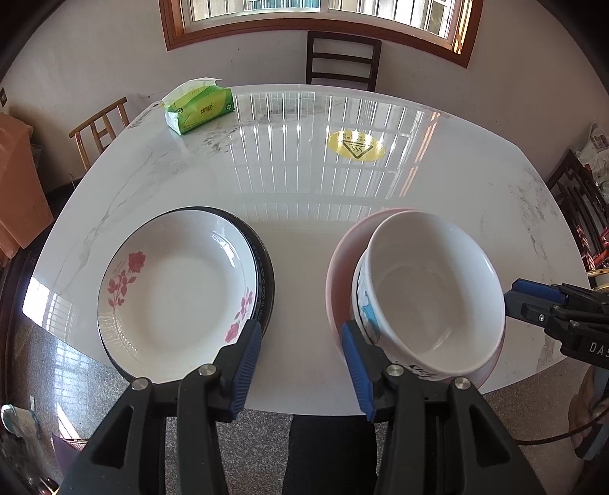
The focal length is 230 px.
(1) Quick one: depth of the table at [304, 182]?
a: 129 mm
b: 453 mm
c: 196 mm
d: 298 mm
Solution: d
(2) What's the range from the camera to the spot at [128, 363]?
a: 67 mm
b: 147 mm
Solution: b
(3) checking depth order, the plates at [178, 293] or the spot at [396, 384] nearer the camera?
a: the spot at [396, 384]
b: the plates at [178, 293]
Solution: a
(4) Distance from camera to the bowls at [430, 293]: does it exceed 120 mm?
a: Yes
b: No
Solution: a
